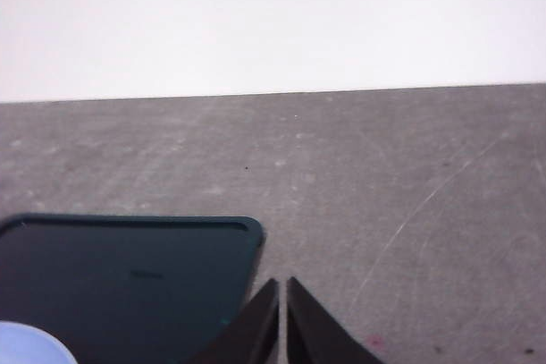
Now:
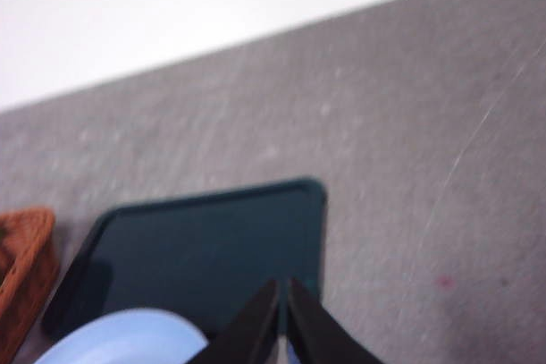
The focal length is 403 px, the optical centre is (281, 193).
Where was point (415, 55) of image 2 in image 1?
[372, 135]
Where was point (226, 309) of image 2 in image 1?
[117, 339]
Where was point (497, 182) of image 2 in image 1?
[438, 253]
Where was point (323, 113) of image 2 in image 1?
[277, 166]
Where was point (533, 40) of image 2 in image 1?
[480, 142]
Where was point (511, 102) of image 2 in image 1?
[456, 187]
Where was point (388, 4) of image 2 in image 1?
[353, 94]
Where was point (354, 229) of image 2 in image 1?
[287, 275]
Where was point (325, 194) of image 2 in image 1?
[263, 237]
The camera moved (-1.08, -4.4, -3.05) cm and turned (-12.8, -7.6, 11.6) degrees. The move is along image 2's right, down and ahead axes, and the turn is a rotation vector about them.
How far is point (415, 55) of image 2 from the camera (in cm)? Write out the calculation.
In image 1: (372, 135)
Lens distortion: small
Corrected for the turn = (372, 135) rotated by (12.8, 7.6, -11.6) degrees = (413, 9)
Parallax in y = 9 - 55 = -46 px
Pixels from centre = 9 - 193 = -184 px
Depth = (focal length × move down - pixels from centre × move ahead) / parallax = (403 × (-4.4) - (-184) × (-3.05)) / (-46) = (-1773.2 - 561.2) / (-46) = -2334.4 / (-46) = 50.7 cm
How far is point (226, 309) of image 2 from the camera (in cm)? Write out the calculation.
In image 1: (117, 339)
Lens distortion: small
Corrected for the turn = (117, 339) rotated by (12.8, 7.6, -11.6) degrees = (204, 262)
Parallax in y = 262 - 309 = -47 px
Pixels from centre = 262 - 193 = 69 px
Depth = (focal length × move down - pixels from centre × move ahead) / parallax = (403 × (-4.4) - 69 × (-3.05)) / (-47) = (-1773.2 - (-210.45)) / (-47) = -1562.75 / (-47) = 33.2 cm
